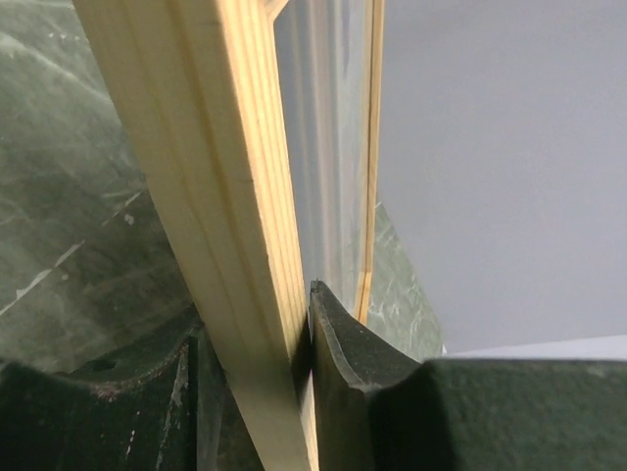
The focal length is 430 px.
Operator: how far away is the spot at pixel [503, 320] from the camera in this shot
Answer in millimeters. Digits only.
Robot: 816
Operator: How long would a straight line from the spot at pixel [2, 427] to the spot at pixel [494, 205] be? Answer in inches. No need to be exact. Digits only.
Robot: 29
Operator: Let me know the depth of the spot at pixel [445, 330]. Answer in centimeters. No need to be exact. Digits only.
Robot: 87
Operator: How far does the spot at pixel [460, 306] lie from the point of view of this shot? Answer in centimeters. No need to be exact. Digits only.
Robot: 82
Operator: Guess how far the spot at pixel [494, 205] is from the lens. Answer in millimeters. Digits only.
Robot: 694
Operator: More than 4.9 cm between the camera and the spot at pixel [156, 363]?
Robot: Yep.
